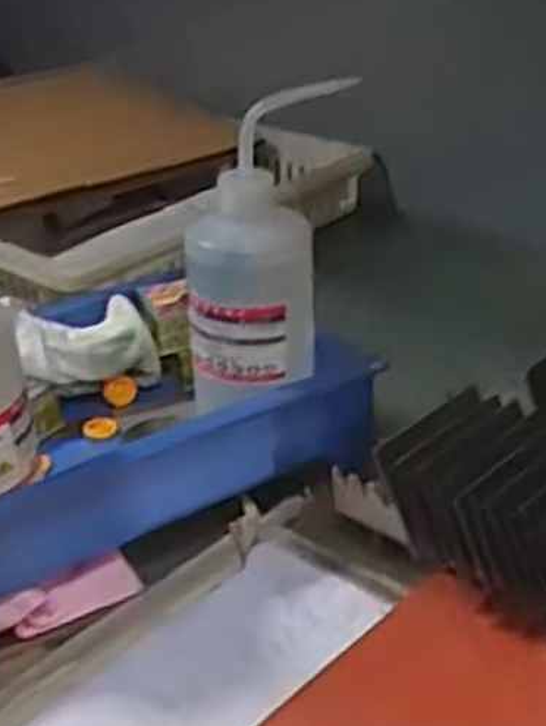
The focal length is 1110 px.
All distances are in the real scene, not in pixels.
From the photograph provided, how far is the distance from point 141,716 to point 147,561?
127mm

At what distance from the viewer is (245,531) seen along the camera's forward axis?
66.1 cm

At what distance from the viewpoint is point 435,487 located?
0.55m

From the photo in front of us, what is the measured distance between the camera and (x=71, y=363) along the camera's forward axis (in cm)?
71.0

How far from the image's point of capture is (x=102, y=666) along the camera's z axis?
0.56 m

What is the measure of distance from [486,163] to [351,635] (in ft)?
2.26

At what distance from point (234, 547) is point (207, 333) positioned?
0.415 feet

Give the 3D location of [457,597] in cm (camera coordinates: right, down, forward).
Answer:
(9.6, 12.3, 58.1)

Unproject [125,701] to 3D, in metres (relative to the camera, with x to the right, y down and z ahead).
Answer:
(-0.072, 0.166, 0.544)

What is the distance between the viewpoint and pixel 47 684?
1.828ft

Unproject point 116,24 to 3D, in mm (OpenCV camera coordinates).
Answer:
(-194, -421, 1375)

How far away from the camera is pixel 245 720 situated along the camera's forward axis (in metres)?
0.53

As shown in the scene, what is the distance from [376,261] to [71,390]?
1.386 feet

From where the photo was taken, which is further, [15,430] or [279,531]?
[279,531]

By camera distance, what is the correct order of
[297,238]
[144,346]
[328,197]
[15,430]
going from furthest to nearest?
1. [328,197]
2. [144,346]
3. [297,238]
4. [15,430]

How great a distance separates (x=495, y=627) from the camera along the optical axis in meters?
0.56

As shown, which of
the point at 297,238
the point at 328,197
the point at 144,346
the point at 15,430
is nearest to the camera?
the point at 15,430

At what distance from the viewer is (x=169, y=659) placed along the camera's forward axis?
1.861 feet

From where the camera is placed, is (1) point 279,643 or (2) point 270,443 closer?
(1) point 279,643

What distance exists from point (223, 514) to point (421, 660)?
0.16m

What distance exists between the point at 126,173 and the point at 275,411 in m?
0.57

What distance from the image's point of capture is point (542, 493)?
522 mm

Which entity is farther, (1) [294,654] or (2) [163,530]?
(2) [163,530]
